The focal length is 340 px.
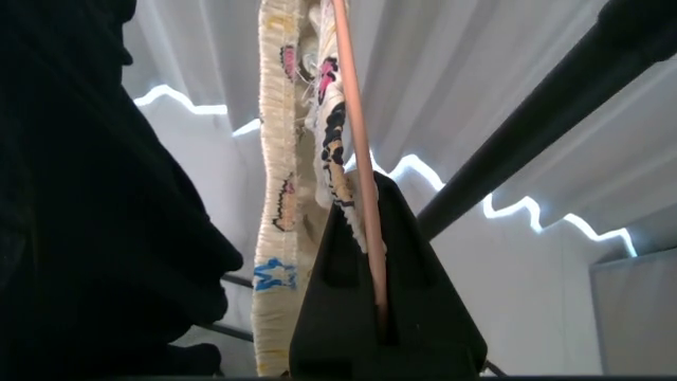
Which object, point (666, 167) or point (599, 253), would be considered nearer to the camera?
point (666, 167)

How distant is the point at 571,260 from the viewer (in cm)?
123.6

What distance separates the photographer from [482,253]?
1.224 m

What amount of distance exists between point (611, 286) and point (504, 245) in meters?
0.371

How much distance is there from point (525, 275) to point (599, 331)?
0.293 metres

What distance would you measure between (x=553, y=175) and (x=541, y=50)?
484 mm

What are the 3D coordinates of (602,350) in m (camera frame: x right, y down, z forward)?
(0.886, 0.536, 1.120)

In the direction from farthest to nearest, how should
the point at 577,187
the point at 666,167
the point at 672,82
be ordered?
1. the point at 577,187
2. the point at 666,167
3. the point at 672,82

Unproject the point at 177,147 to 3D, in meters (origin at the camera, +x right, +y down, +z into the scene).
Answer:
(-0.581, -0.155, 1.239)

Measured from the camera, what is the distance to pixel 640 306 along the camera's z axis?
41.59 inches

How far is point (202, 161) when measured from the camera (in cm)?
122.7

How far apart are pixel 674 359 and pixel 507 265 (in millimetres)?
476

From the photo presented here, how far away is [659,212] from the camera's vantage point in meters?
1.045

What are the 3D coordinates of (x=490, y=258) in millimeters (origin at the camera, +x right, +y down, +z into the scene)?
(551, 246, 1218)

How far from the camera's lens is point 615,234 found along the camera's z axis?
119.2 cm

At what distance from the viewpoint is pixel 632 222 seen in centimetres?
112.3

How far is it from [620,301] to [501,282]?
37.3 centimetres

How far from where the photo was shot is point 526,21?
2.240 feet

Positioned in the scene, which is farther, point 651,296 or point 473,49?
point 651,296

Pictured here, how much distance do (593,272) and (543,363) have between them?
1.303ft

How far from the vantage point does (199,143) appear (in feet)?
4.120

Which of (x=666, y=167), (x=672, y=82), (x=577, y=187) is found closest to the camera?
(x=672, y=82)

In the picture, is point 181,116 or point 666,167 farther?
point 181,116
